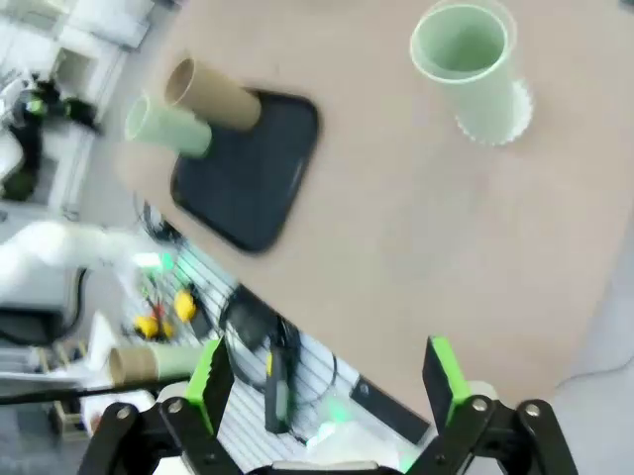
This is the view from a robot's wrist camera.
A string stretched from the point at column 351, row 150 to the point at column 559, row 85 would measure 29.5 centimeters.
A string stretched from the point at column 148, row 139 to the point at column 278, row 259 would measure 32.8 centimeters.
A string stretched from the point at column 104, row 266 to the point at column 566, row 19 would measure 110.5 centimeters.
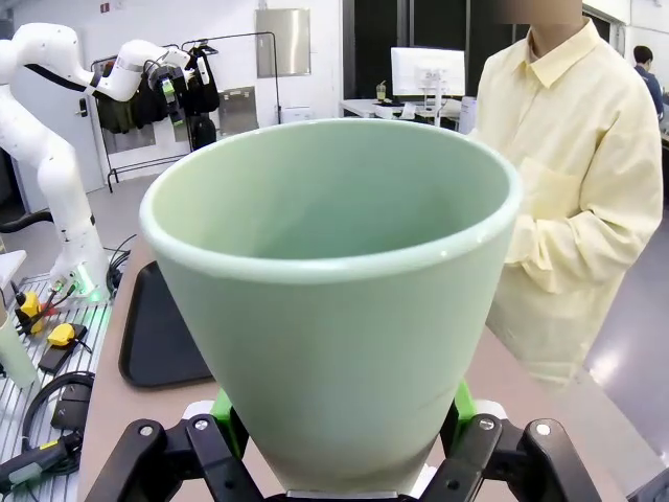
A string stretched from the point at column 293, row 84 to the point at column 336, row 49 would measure 65.5 centimeters.
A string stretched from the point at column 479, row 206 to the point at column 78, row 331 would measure 91.5 centimeters.
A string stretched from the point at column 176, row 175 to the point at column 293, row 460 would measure 8.8 centimeters.
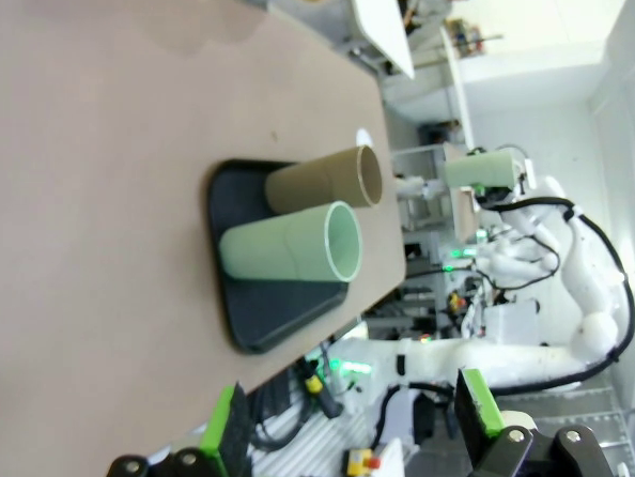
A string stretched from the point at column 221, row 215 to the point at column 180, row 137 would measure 11.3 centimeters.
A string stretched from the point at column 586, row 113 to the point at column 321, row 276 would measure 476.5 centimeters.
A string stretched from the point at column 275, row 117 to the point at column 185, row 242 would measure 28.3 centimeters.
